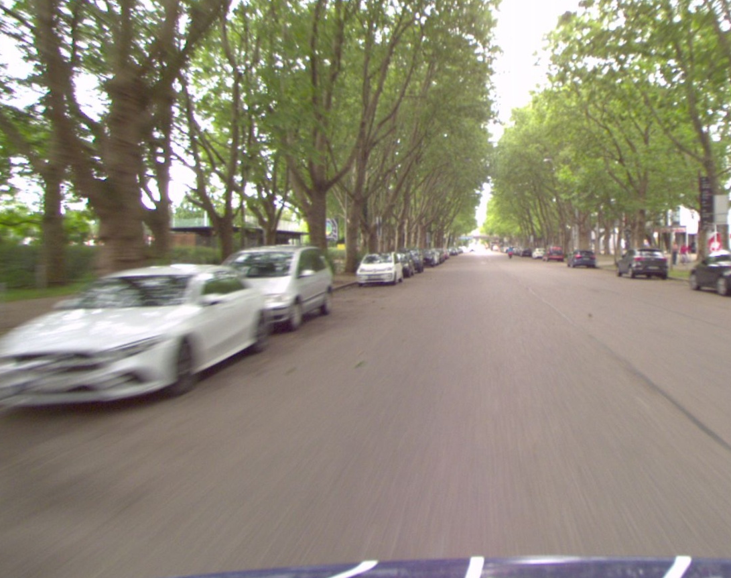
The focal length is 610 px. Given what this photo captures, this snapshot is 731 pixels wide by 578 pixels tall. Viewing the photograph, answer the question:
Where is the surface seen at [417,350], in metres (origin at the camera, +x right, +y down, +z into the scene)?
(0.94, 0.99, 10.02)

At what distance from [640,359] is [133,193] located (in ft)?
34.5

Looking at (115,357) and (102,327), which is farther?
(102,327)

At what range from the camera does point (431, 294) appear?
20960 mm

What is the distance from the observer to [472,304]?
17.1 meters

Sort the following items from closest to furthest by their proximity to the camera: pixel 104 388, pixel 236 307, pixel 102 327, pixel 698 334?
pixel 104 388 → pixel 102 327 → pixel 236 307 → pixel 698 334

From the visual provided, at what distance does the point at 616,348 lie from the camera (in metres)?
8.99

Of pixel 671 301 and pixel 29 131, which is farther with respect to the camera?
pixel 29 131

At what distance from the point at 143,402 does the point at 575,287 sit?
17.9 meters

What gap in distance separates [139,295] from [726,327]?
32.7ft

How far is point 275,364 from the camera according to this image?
969 centimetres

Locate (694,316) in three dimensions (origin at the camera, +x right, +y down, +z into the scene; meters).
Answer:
(7.34, 0.62, 12.46)

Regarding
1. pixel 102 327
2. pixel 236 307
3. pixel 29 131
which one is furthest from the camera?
pixel 29 131

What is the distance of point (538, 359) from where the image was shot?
850 cm

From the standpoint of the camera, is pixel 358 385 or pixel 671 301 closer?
pixel 358 385

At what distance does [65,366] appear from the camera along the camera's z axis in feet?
21.7

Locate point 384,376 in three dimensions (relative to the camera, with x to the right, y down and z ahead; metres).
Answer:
(0.35, 1.15, 8.23)

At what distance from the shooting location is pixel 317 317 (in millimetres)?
15776

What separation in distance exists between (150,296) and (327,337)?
171 inches

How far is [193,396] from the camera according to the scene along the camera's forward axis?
7952mm

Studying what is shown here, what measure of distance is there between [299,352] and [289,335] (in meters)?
1.61

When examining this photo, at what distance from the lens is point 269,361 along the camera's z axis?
10.1 meters

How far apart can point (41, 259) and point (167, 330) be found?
22362 mm
